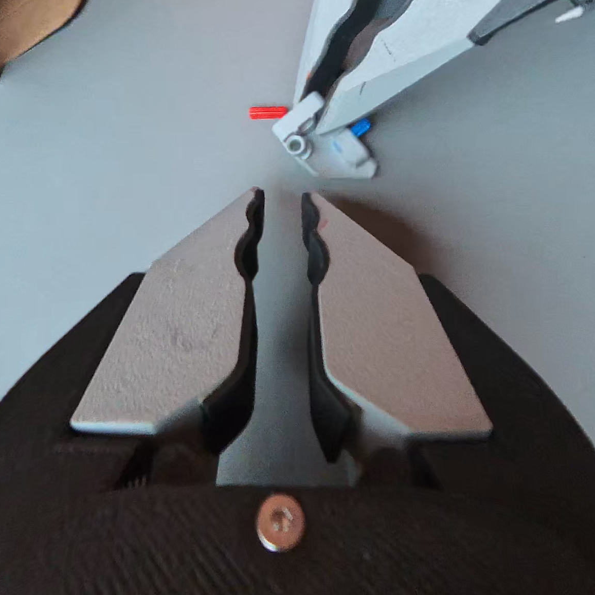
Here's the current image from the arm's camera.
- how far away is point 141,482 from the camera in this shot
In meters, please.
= 0.067
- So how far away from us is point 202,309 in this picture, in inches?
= 3.4
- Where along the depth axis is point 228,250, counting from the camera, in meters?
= 0.101
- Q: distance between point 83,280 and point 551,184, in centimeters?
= 19.3
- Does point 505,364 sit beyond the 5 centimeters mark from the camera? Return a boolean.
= true
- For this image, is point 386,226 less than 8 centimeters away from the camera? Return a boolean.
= false
